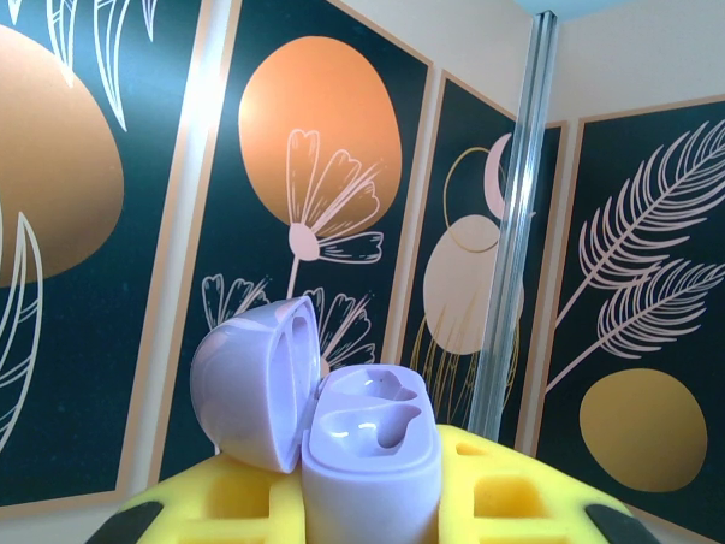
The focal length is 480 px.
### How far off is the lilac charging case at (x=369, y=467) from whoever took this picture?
6.3 cm

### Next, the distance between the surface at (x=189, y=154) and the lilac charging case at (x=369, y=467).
51.7 cm

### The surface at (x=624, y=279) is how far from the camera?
75.0 cm

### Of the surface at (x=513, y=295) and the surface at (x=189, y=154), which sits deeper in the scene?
the surface at (x=513, y=295)

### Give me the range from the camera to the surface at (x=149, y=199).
49.5 cm

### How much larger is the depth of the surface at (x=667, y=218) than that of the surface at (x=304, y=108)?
11.0 cm

